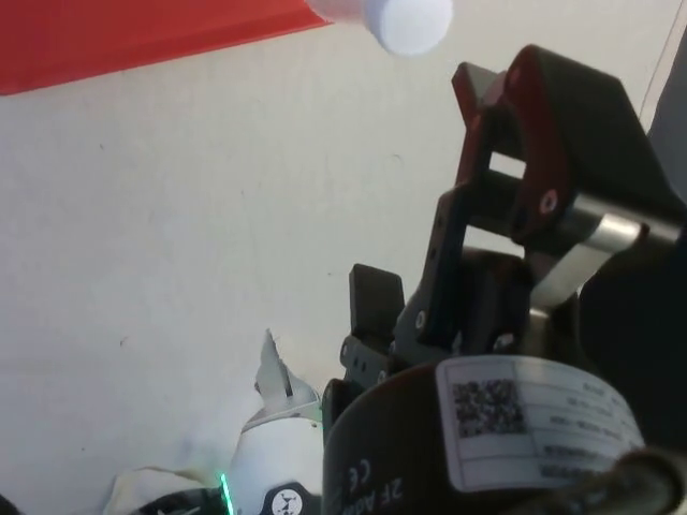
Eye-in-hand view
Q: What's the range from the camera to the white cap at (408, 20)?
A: The estimated depth of the white cap at (408, 20) from the camera is 24.6 centimetres.
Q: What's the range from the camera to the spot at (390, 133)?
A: The estimated depth of the spot at (390, 133) from the camera is 58.6 centimetres.
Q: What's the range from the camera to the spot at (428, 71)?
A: The estimated depth of the spot at (428, 71) from the camera is 55.0 centimetres.
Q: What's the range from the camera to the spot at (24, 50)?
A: The estimated depth of the spot at (24, 50) from the camera is 43.4 centimetres.
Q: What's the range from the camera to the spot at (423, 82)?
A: The estimated depth of the spot at (423, 82) from the camera is 55.7 centimetres.
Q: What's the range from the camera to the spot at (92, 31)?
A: The estimated depth of the spot at (92, 31) from the camera is 43.9 centimetres.
